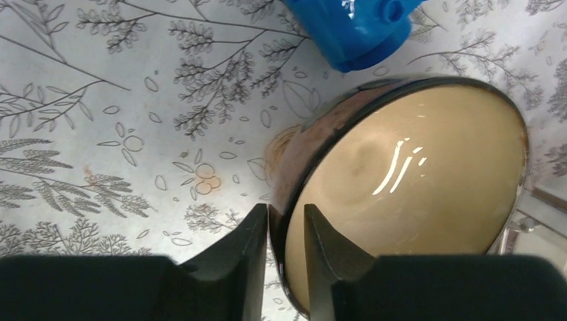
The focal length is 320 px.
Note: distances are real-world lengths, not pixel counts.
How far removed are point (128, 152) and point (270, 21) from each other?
0.092 meters

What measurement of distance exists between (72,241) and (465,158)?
20.5cm

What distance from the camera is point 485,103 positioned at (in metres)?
0.134

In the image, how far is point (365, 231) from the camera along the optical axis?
19.2cm

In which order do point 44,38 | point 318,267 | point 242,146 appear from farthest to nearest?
point 242,146
point 44,38
point 318,267

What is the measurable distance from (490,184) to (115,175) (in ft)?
0.619

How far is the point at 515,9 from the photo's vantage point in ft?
0.624

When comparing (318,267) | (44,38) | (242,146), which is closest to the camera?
(318,267)

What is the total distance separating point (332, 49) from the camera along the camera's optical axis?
14.0 centimetres

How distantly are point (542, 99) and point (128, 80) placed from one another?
27.5 cm

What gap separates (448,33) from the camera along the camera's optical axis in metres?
0.182

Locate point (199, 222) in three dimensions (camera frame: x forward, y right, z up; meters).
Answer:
(0.179, -0.047, -0.035)

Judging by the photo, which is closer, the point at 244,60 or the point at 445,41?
the point at 244,60

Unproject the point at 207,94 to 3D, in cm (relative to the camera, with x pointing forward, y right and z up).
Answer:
(15.3, -3.6, 3.2)

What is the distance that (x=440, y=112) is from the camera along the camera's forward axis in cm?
15.1

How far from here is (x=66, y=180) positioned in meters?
0.149

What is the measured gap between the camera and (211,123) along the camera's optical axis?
16.0cm

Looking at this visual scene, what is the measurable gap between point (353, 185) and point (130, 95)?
12.5cm

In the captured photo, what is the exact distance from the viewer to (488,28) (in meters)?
0.189

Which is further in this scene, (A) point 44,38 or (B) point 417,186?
(B) point 417,186

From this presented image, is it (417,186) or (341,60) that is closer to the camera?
(341,60)

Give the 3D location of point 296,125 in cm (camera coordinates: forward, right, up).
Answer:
(17.5, 0.7, 1.9)

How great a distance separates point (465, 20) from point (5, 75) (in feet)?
0.745
